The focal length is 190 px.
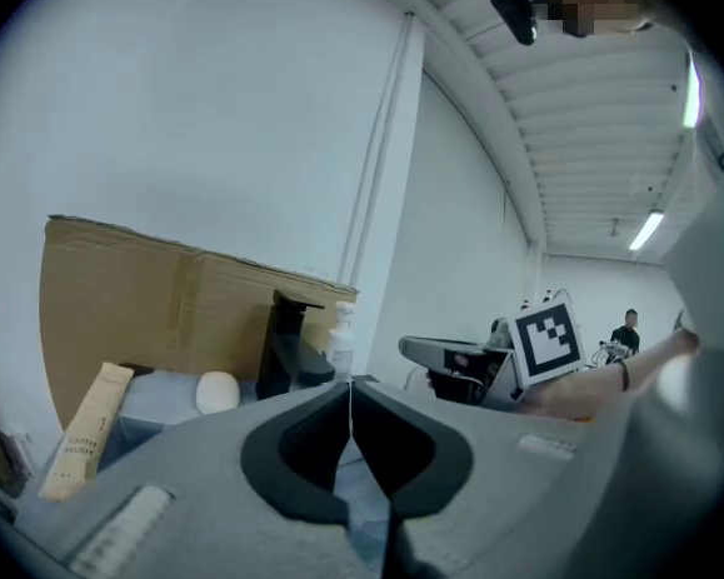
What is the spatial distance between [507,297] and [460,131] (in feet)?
6.35

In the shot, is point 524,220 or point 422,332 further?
point 524,220

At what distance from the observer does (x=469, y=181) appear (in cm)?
119.0

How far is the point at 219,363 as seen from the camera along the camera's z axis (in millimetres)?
250

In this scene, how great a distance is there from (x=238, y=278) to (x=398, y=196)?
415 millimetres

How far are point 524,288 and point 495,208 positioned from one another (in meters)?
2.24

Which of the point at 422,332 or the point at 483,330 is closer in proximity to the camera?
the point at 422,332

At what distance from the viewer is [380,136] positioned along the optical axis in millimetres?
438

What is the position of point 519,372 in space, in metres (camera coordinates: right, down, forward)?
(0.134, 0.069, 0.127)

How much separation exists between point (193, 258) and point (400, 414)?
326mm

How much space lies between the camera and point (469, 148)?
1.19m

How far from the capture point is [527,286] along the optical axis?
285.8cm

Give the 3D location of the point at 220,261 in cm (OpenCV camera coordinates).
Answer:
(-21.8, -4.3, 24.8)

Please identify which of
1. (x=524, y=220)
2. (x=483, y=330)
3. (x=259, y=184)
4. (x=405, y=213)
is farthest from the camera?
(x=524, y=220)

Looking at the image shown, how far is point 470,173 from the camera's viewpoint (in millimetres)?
1200

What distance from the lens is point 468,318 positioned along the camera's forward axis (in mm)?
1358

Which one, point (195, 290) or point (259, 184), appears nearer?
point (195, 290)

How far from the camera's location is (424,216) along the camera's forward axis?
0.89 metres

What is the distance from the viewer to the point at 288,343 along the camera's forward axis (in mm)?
213

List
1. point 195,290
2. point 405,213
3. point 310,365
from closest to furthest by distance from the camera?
point 310,365, point 195,290, point 405,213

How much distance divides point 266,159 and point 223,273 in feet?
0.77

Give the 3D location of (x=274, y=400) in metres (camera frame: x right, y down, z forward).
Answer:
(-0.040, 0.052, 0.075)

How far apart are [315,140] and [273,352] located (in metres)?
0.43
